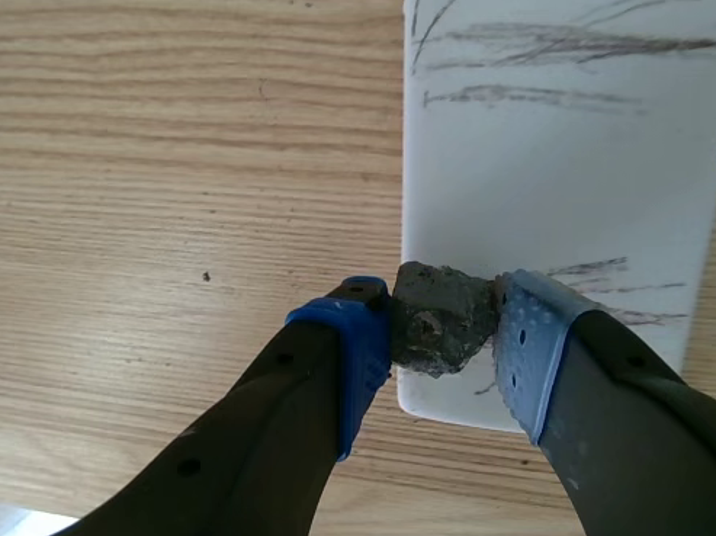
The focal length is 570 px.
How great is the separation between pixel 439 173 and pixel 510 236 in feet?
0.06

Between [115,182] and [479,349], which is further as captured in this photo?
[115,182]

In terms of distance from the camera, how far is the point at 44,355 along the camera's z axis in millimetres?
178

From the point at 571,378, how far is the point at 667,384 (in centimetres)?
2.0

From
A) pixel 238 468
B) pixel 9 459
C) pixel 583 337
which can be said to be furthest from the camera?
pixel 9 459

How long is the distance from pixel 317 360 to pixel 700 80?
84 mm

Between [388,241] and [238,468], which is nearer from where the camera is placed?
[238,468]

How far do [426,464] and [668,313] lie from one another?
7.5cm

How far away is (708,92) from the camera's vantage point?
0.323 feet

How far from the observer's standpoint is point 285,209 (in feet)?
0.47

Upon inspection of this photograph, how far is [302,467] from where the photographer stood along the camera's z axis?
9.7cm

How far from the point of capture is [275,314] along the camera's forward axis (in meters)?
0.15

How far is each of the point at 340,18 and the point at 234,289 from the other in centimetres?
7.1

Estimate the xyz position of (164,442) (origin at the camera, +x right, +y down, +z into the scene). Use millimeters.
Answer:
(-59, 54, 176)

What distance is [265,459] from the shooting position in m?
0.08

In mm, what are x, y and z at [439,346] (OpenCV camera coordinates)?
(18, 18, 127)

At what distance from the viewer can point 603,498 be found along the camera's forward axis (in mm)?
98

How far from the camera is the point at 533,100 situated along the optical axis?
10.6 cm

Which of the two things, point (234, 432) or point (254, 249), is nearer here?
point (234, 432)

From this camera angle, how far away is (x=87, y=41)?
0.467ft

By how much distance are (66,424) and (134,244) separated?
0.07 m

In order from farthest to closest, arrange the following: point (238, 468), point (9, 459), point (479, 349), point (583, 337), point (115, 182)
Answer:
point (9, 459), point (115, 182), point (479, 349), point (583, 337), point (238, 468)

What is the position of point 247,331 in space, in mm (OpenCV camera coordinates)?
(-30, 17, 156)
